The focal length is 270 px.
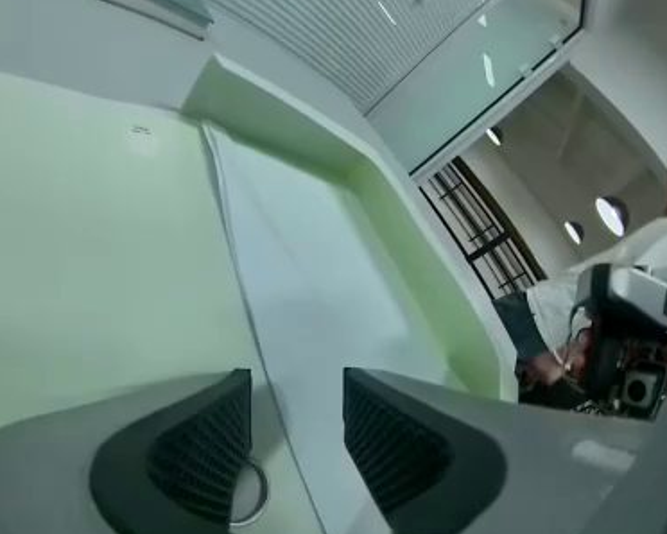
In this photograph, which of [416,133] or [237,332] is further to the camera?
[416,133]

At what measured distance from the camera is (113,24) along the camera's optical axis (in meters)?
0.166

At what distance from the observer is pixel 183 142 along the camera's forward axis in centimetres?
16.3

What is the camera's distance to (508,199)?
4954mm

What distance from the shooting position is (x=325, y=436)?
127 mm

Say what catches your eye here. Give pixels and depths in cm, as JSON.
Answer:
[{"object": "sheet", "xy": [294, 267], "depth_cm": 18.3}]

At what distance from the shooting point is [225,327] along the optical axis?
12.5 cm

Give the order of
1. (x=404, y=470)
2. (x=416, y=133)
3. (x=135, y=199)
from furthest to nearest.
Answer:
(x=416, y=133) > (x=135, y=199) > (x=404, y=470)

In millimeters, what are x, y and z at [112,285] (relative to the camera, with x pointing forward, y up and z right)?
(93, -10, -92)

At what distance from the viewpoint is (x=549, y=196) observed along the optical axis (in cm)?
438.8

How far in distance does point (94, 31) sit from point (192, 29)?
175mm

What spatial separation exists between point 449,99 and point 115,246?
1.808 m

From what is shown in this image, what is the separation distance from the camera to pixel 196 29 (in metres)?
0.272

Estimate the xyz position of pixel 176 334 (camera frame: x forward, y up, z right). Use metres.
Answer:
(0.106, -0.031, -0.067)

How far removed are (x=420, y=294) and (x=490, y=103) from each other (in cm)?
200.1

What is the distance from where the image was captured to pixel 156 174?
13.5cm

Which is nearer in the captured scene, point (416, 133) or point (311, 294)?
point (311, 294)

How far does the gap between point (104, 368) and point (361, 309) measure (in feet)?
0.548
